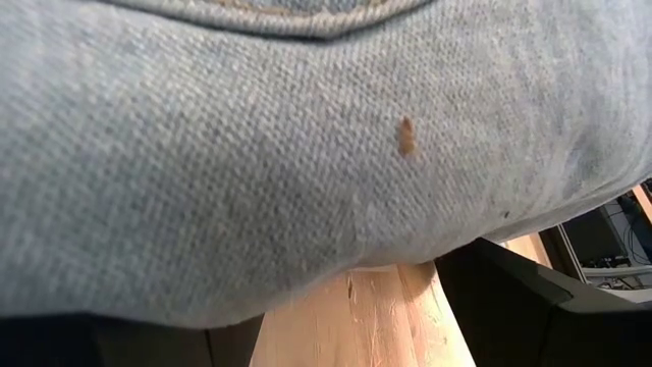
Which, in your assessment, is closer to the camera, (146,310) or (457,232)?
(146,310)

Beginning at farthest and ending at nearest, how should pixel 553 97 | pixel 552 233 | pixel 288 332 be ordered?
1. pixel 552 233
2. pixel 288 332
3. pixel 553 97

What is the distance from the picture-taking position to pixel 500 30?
0.063 meters

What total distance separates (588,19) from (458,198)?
5.0 cm

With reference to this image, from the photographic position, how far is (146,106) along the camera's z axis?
1.79 inches

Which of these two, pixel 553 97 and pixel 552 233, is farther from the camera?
pixel 552 233

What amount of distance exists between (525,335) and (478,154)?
0.037 metres

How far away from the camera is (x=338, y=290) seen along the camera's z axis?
166 mm

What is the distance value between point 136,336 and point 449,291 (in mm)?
82

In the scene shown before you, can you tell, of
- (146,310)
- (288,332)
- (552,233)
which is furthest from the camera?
(552,233)

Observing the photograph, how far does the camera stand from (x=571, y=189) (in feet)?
0.254

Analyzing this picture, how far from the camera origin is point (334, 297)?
162 mm

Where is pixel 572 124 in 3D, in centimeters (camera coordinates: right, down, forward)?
(5.3, -1.3, 7.0)

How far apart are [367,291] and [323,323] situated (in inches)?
1.39

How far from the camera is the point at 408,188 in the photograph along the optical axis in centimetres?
5.8

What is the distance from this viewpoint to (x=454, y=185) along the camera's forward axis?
61 mm

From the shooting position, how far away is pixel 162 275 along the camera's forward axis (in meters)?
0.048

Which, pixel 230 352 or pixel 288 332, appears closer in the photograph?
pixel 230 352

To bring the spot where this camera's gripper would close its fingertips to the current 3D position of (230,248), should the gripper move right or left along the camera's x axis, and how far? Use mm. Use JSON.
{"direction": "left", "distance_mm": 25}

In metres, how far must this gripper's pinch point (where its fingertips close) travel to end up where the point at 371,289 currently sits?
0.081

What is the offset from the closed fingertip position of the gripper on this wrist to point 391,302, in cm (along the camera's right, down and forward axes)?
(2.7, 4.7, 7.6)

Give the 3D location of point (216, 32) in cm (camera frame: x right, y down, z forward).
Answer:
(-1.6, -2.3, 4.9)

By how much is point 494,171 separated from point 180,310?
0.060 metres

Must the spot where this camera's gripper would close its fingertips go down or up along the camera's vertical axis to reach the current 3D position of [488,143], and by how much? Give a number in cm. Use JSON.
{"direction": "up", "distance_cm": 2.6}

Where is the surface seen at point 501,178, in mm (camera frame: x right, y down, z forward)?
(35, -1, 65)

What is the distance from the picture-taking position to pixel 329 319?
0.155m
